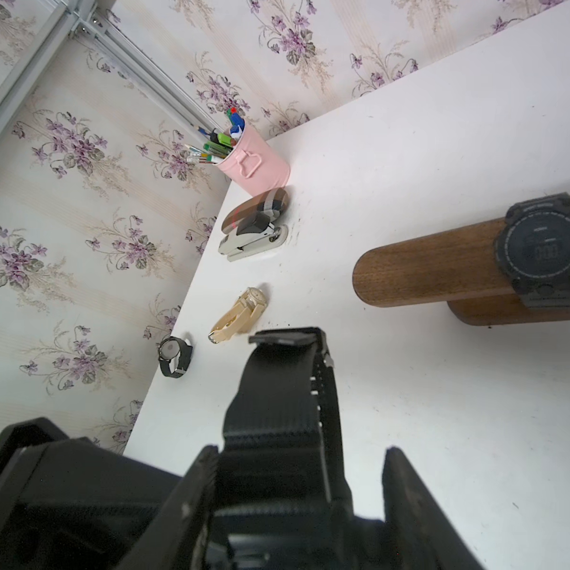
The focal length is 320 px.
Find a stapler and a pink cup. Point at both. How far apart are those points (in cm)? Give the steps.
Stapler: pixel (252, 232), depth ≈ 52.4 cm
Pink cup: pixel (252, 165), depth ≈ 55.7 cm
Offset across the image ≈ 11.5 cm
Depth offset = 55.7 - 52.4 = 3.3 cm
Straight-line distance = √(offset across the image² + depth offset²) = √(11.5² + 3.3²) = 12.0 cm
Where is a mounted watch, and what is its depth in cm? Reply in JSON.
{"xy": [550, 238], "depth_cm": 19.1}
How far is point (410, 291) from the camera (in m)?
0.259
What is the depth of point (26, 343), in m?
0.558
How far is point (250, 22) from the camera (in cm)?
54.5
